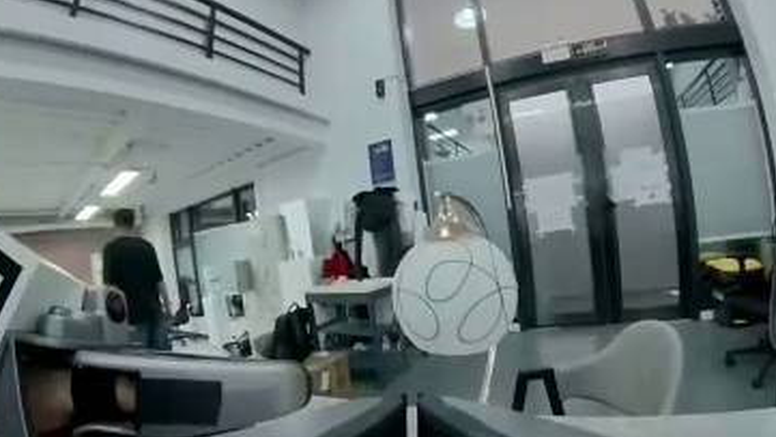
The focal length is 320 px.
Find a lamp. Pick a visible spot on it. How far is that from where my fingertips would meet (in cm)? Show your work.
Where the fingertips would meet: pixel (395, 391), depth ≈ 10.7 cm
Lamp: pixel (452, 285), depth ≈ 28.3 cm
Ahead = object depth - fingertip depth = 28.3 - 10.7 = 17.6 cm
Right of the fingertips ≈ 4.0 cm
Down from the fingertips ≈ -1.1 cm
Straight-line distance = sqrt(ahead^2 + right^2 + down^2) = sqrt(17.6^2 + 4.0^2 + (-1.1)^2) = 18.1 cm
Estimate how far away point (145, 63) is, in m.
1.773
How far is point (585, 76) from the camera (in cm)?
269.2
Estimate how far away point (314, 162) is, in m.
3.624
